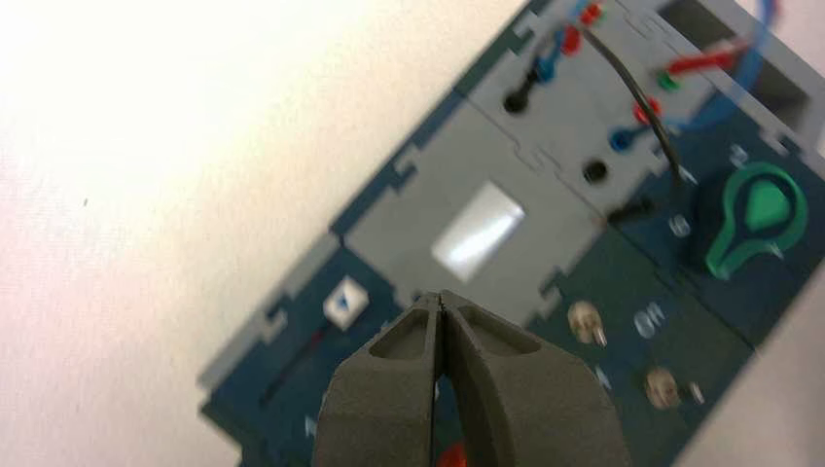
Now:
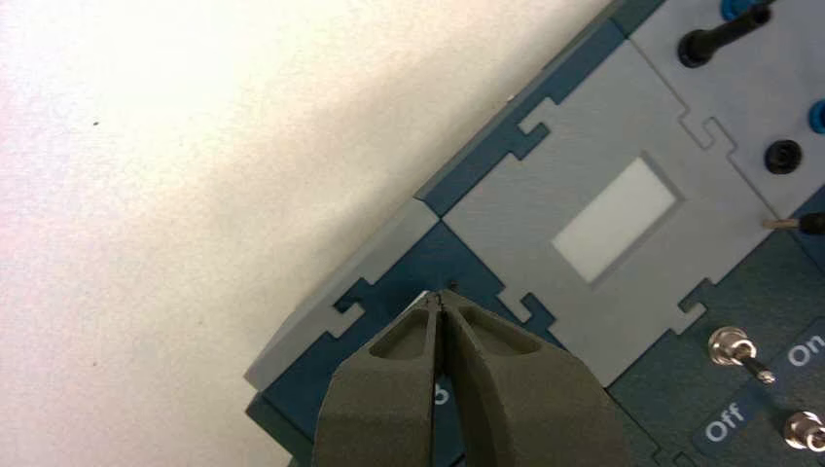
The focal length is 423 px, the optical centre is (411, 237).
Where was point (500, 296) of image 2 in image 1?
[396, 298]
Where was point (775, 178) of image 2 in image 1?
[594, 187]
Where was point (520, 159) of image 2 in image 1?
[397, 192]
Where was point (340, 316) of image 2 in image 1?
[271, 327]
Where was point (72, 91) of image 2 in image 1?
[66, 180]
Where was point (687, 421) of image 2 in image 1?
hidden
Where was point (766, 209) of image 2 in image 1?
[591, 210]
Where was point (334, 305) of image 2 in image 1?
[266, 318]
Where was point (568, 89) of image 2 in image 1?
[427, 139]
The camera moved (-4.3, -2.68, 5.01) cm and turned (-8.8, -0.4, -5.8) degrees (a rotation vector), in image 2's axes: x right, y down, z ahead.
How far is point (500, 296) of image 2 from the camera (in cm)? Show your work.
In image 1: (396, 298)
Lens distortion: small
Corrected for the turn = (396, 298) rotated by (8.8, 0.4, 5.8) degrees = (396, 231)
Disparity in x = 396 - 500 = -104 px
Pixels from centre = 396 - 411 = -15 px
Depth = (focal length * move right - pixels from centre * move ahead) / disparity = (423 * (-4.3) - (-15) * 5.01) / (-104) = (-1818.9 - (-75.15)) / (-104) = -1743.75 / (-104) = 16.8 cm
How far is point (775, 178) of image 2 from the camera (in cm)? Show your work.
In image 1: (594, 187)
Lens distortion: small
Corrected for the turn = (594, 187) rotated by (8.8, 0.4, 5.8) degrees = (610, 139)
Disparity in x = 610 - 775 = -165 px
Pixels from centre = 610 - 411 = 199 px
Depth = (focal length * move right - pixels from centre * move ahead) / disparity = (423 * (-4.3) - 199 * 5.01) / (-165) = (-1818.9 - 996.99) / (-165) = -2815.89 / (-165) = 17.1 cm
